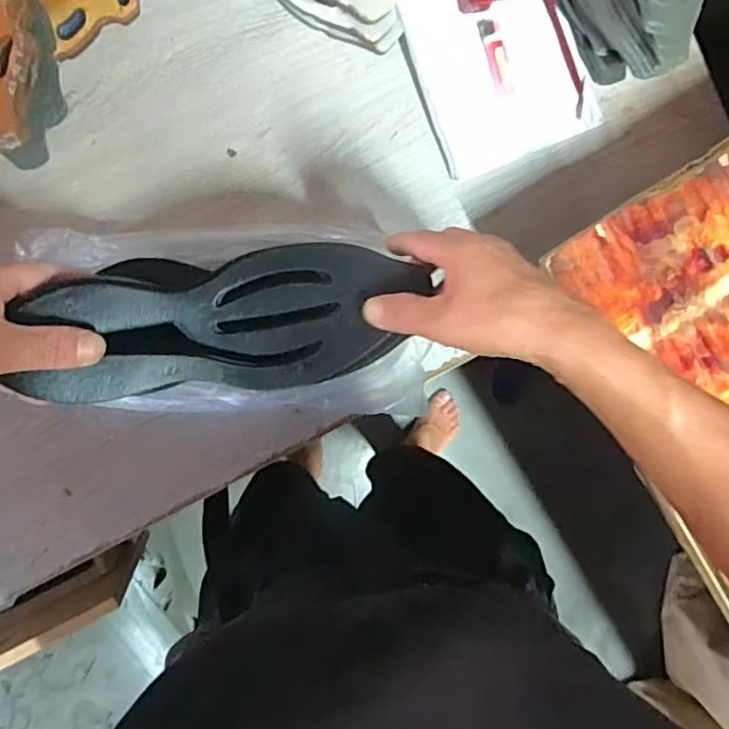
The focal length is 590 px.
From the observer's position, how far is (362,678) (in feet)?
1.188

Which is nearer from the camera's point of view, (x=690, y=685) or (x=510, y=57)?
(x=510, y=57)

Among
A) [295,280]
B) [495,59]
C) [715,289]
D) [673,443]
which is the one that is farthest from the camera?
[495,59]

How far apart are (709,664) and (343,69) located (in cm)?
151.6

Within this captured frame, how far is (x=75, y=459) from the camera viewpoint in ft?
1.979

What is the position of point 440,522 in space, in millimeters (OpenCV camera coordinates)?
(90, 183, 737)

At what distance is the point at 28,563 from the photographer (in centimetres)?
60.9

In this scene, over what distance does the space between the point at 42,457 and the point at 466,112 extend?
559mm

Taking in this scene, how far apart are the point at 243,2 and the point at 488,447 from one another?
1.176m

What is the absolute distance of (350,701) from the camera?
0.350 metres

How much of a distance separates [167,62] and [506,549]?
2.038 feet

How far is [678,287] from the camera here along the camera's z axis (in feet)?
1.778

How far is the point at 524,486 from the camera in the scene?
5.063 ft

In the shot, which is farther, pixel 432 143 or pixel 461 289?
pixel 432 143

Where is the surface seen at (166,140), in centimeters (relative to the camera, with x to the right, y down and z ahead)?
(-20.3, -23.1, 58.1)

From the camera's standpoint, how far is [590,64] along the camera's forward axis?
0.632 metres

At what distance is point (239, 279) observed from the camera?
1.406 feet

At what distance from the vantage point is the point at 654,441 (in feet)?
1.146

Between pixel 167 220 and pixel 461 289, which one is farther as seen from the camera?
pixel 167 220

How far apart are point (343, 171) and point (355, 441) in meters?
0.879

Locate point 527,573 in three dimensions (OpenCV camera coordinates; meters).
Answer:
(0.161, 0.203, 0.626)

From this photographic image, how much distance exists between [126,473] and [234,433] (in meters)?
0.112

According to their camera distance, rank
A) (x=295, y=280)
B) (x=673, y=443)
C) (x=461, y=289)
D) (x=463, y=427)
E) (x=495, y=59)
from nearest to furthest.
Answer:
(x=673, y=443), (x=461, y=289), (x=295, y=280), (x=495, y=59), (x=463, y=427)
